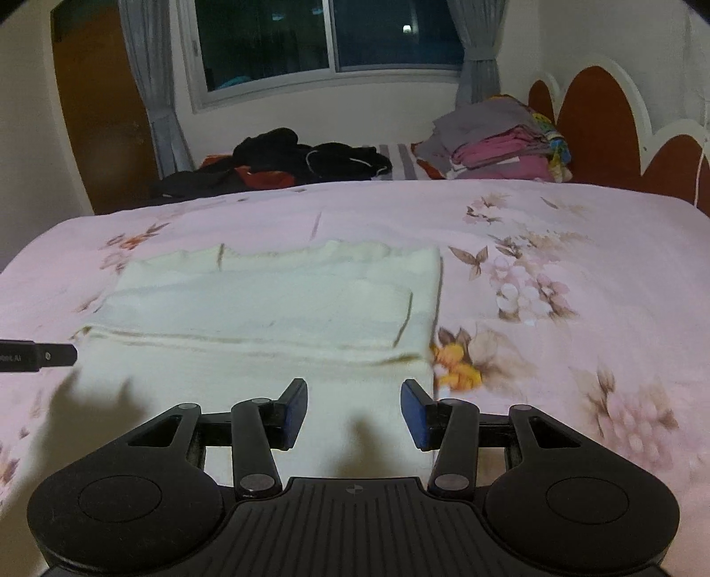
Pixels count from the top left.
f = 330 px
(1) What's the range from the camera to the spot at 499,143?
Solution: The estimated depth of the spot at 499,143 from the camera is 43.6 in.
(2) When you look at this photo, can you tell me which of the two, the spot at 447,47 or the spot at 421,326, is positioned farther away from the camera that took it?
Solution: In this photo, of the spot at 447,47 and the spot at 421,326, the more distant one is the spot at 447,47.
(3) the depth at the spot at 366,113?
Solution: The picture puts the spot at 366,113 at a depth of 65.2 in.
(4) How far back from the lens is the spot at 505,268?
Solution: From the viewpoint of this photo, the spot at 505,268 is 13.3 in away.
(5) I'd like the distance from the camera to the spot at 557,398.
Solution: Looking through the camera, the spot at 557,398 is about 8.3 in away.
(6) What distance is the spot at 153,356 from the camera at?
Solution: The estimated depth of the spot at 153,356 from the camera is 10.9 in.
